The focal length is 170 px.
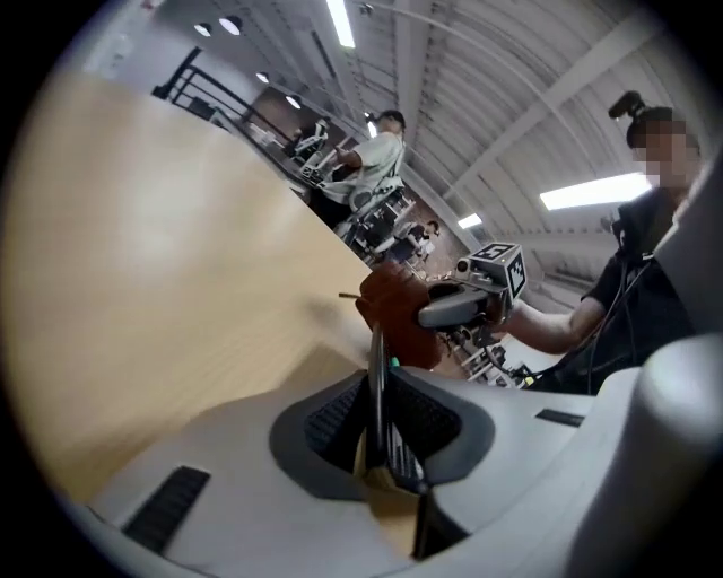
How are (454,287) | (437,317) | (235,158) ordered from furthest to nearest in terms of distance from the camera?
(235,158), (454,287), (437,317)

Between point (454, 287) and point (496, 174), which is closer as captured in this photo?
point (454, 287)

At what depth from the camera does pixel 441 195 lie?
4.451 metres

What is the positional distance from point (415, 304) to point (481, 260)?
0.414ft

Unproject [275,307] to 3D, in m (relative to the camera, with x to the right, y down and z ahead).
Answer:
(-0.096, 0.023, 0.150)

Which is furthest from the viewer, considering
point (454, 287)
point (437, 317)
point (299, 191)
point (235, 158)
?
point (299, 191)

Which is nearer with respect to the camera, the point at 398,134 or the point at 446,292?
the point at 446,292

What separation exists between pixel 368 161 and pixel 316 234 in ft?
2.444

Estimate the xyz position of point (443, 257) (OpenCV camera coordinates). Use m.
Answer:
(1.912, -0.727, 4.499)

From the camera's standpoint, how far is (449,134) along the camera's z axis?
237.2 cm

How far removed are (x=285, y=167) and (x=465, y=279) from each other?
1.003m

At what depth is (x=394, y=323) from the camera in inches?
7.22

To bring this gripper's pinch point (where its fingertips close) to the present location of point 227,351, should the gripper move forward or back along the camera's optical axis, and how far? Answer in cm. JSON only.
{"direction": "back", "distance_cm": 2.2}

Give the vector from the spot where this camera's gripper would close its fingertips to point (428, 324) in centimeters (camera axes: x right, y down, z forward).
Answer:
(5.1, -0.9, 6.8)

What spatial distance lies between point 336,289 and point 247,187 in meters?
0.283

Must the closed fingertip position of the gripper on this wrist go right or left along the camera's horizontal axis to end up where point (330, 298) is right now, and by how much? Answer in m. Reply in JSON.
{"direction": "left", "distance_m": 0.072}

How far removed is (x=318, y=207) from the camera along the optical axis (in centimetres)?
101.8

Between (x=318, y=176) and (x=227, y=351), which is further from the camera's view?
(x=318, y=176)

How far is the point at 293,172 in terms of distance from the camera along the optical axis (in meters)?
0.814

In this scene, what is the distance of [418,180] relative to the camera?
4.369 meters

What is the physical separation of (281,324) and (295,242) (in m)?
0.187

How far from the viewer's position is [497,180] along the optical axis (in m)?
2.386

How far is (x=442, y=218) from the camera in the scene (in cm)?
449.5

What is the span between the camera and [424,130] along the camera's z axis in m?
2.760

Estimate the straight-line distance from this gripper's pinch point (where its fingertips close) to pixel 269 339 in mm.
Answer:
94

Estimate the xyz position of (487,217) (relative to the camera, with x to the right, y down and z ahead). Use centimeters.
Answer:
(287.6, -170.6, 370.6)

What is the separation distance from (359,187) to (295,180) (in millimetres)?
380
